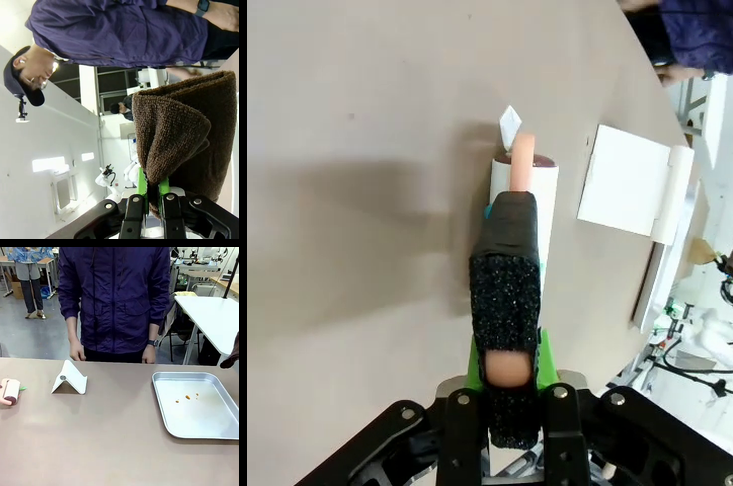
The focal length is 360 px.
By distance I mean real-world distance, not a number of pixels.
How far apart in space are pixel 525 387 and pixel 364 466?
54 millimetres

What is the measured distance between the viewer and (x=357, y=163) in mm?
168

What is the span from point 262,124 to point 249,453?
0.169m

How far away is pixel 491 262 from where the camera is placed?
96 mm

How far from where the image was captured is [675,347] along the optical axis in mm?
2196

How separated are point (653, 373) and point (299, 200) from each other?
10.493 feet

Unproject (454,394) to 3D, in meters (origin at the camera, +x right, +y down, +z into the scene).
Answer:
(-0.012, 0.047, 0.108)

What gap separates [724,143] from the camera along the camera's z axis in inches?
129.67

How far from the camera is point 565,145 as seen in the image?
31.7 cm

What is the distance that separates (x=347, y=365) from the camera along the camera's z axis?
0.192 m

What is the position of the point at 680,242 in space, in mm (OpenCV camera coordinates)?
(547, -7, 959)

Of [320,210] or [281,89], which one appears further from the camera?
[320,210]

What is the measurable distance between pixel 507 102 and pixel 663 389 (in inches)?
162.07

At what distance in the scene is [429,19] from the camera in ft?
0.560

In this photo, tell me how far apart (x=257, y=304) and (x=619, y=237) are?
1.564 ft

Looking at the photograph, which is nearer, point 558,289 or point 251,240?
point 251,240

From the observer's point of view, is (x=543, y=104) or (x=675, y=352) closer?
(x=543, y=104)

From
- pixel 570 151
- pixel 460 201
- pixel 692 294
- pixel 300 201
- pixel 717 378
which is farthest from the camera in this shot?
pixel 692 294

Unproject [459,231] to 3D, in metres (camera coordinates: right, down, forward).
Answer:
(-0.020, -0.008, 0.239)

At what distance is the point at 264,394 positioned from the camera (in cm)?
15.1

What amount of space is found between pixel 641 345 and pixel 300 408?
3.437 feet

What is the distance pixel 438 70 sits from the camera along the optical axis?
0.614 feet

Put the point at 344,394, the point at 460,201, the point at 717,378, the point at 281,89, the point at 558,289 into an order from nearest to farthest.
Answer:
the point at 281,89
the point at 344,394
the point at 460,201
the point at 558,289
the point at 717,378
